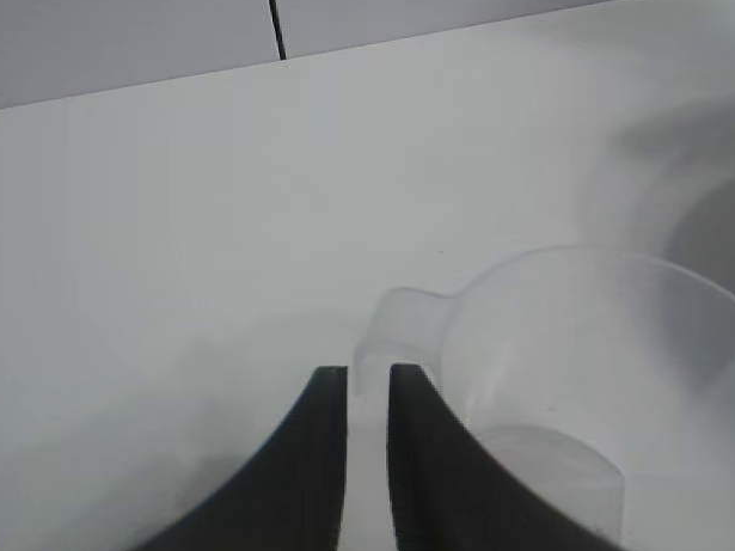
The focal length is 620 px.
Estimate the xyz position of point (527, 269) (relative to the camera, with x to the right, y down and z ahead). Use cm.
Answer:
(6.7, -0.3, 25.6)

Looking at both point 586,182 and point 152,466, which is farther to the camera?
point 586,182

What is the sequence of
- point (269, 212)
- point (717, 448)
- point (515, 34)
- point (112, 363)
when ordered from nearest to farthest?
point (717, 448)
point (112, 363)
point (269, 212)
point (515, 34)

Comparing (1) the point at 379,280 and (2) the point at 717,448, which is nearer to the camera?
(2) the point at 717,448

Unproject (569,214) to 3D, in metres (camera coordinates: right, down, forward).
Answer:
(0.092, -0.028, 0.276)

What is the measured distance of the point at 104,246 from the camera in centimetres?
27.9

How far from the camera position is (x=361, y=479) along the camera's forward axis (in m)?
0.202

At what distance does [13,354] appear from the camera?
243 millimetres

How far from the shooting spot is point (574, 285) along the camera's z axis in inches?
9.83

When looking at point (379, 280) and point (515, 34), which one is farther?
point (515, 34)

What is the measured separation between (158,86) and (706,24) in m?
0.337

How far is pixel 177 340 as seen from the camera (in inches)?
9.54

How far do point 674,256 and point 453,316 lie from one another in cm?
9.8

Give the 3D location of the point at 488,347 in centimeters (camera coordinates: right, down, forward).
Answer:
(4.6, 2.7, 23.2)

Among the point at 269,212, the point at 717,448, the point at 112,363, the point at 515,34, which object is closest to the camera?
the point at 717,448

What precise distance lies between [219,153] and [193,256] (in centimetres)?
7.3

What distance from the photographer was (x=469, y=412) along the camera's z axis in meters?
0.215

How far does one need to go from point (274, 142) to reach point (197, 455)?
174mm

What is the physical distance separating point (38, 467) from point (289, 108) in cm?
21.9

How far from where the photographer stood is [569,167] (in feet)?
0.974

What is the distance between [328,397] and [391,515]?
0.108 meters

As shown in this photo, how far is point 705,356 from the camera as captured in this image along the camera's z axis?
222mm

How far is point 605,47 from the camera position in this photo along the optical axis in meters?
0.366
